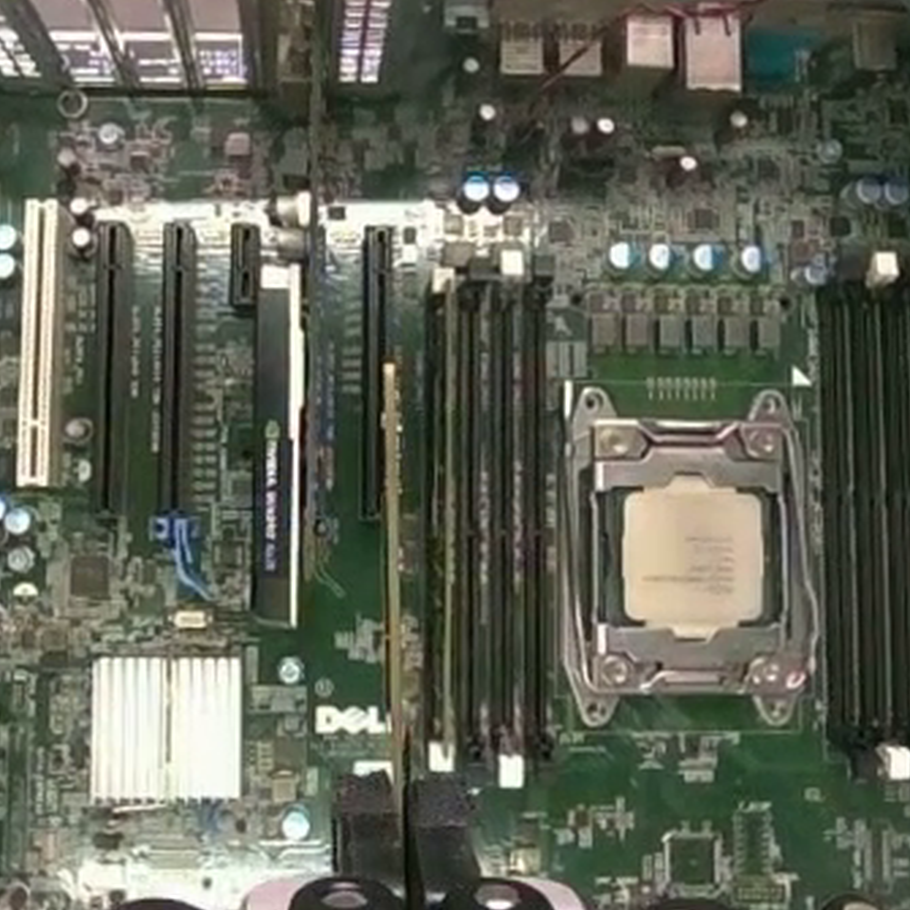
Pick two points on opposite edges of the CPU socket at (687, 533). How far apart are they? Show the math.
Real span ≈ 8.1 cm
Opposite edges: (685, 423), (690, 692)
Span in pixels = √((690 − 685)² + (692 − 423)²) = 269 px
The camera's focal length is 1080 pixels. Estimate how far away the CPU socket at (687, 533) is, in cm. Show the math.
Depth = focal length × real span / span in pixels = 1080 × 8.1 / 269 = 32.5 cm
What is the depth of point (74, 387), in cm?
33.0
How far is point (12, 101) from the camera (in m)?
0.338
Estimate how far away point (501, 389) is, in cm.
33.2
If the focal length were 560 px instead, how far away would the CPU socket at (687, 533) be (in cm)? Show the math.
Depth = focal length × real span / span in pixels = 560 × 8.1 / 269 = 16.9 cm
